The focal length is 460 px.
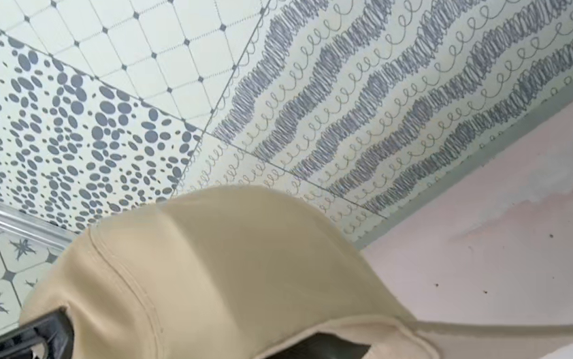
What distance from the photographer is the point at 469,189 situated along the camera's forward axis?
20.06 inches

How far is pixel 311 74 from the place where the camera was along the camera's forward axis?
19.74 inches

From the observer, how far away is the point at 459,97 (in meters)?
0.502

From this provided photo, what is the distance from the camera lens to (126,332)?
6.29 inches

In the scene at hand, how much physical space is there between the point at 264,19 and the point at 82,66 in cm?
22.6

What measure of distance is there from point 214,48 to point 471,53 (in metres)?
0.241

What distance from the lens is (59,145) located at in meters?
0.630

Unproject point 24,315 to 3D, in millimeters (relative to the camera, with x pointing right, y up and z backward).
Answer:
(-120, -57, -186)

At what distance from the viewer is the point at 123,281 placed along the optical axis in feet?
0.539

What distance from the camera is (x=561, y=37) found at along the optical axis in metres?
0.450

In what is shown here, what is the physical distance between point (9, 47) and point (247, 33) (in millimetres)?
287

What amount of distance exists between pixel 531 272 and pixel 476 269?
56 millimetres

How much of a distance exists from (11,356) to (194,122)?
1.318 feet

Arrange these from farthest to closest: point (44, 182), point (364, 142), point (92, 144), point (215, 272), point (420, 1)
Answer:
point (44, 182), point (92, 144), point (364, 142), point (420, 1), point (215, 272)

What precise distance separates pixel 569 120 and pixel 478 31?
0.340 ft

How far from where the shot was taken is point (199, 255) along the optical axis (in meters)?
0.141

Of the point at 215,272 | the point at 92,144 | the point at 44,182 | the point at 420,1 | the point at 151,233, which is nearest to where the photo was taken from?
the point at 215,272

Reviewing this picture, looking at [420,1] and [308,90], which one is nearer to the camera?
[420,1]

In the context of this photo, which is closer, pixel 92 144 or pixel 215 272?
pixel 215 272

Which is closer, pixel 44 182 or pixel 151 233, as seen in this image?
pixel 151 233

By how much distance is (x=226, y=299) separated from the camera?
4.96 inches

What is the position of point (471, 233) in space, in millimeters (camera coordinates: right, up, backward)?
(175, -53, -477)

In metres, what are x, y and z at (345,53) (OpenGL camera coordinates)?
(0.051, 0.109, -0.480)
